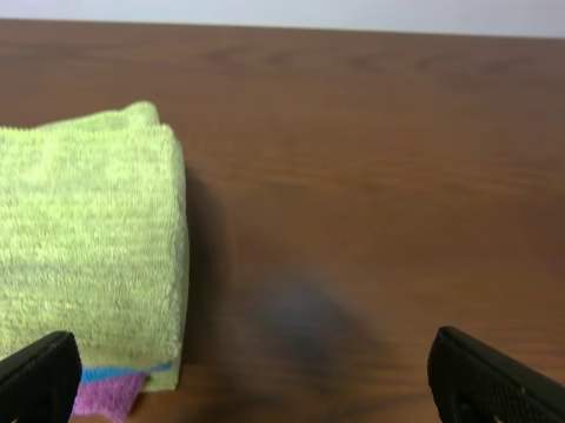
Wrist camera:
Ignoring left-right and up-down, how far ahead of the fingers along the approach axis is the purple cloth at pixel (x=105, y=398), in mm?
70 millimeters
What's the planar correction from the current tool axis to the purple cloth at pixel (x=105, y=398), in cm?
Left 7.7 centimeters, then down 11.0 centimeters
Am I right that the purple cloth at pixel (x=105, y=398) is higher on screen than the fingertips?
No
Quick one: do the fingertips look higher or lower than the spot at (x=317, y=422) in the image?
Higher
